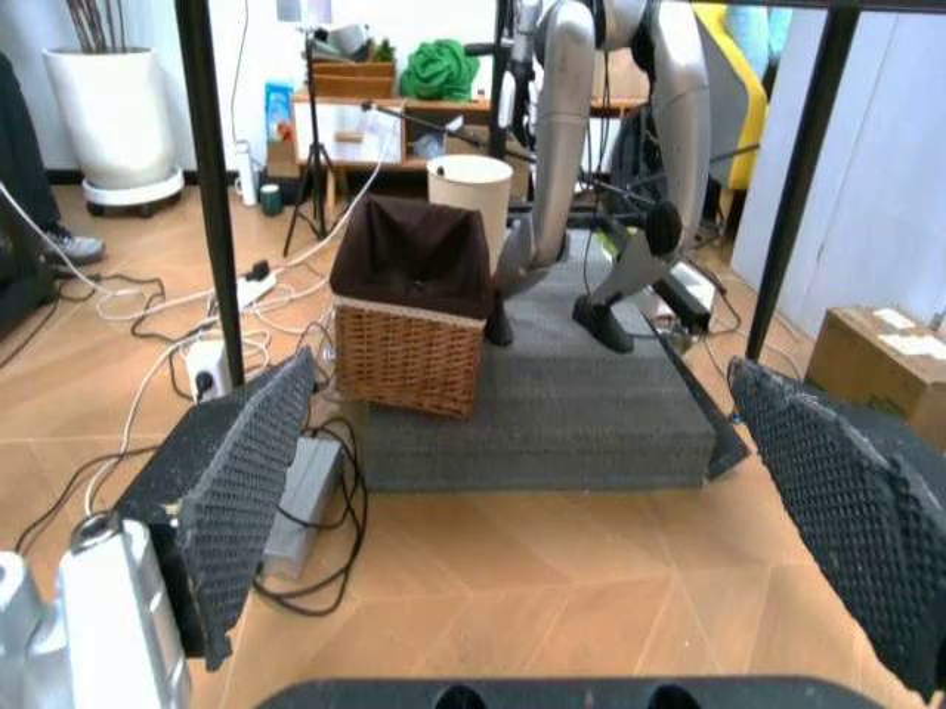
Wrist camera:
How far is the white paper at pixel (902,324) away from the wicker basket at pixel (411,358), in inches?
51.8
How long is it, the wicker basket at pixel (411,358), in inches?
11.6
